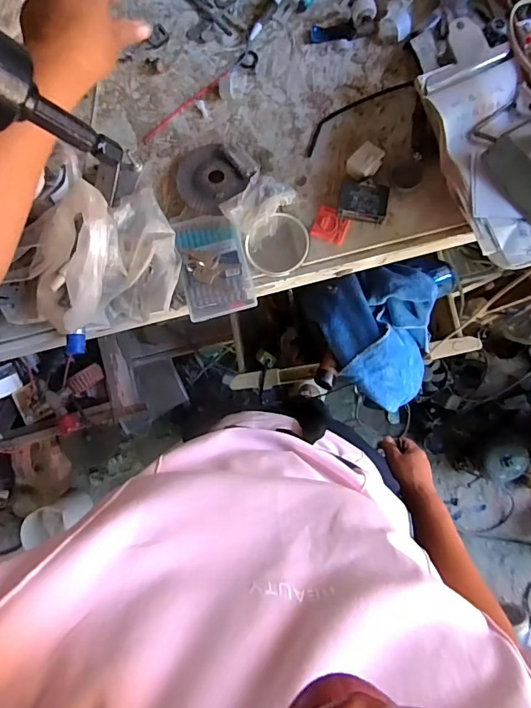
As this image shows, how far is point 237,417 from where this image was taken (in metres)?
0.534

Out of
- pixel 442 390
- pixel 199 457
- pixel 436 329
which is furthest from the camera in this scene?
pixel 442 390

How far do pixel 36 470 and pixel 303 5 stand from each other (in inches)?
46.75

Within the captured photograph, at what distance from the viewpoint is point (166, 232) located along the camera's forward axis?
1.400 feet

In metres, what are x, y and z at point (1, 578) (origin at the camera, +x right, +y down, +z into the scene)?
(-0.121, 0.101, 0.207)

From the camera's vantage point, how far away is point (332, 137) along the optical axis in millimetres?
447

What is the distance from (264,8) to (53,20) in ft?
0.826

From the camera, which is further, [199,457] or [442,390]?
[442,390]

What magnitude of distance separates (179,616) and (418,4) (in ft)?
1.893

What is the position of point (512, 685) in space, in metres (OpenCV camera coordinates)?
(0.118, 0.158, 0.233)

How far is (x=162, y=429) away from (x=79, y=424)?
0.621m

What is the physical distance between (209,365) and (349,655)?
1.142 metres

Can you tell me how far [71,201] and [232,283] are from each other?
0.165 meters

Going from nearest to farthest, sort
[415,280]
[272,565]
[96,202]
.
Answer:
[272,565] < [96,202] < [415,280]

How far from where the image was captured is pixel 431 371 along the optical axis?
124.6 cm

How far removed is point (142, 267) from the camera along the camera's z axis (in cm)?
40.3

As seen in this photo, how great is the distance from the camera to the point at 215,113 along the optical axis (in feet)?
1.499

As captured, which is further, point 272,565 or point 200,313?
point 200,313

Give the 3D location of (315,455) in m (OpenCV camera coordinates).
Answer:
(0.048, 0.098, 0.451)

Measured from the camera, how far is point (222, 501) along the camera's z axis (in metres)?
0.303

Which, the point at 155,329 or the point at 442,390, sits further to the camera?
the point at 442,390

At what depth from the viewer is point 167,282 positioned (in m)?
0.415

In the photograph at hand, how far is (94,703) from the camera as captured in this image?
178 mm
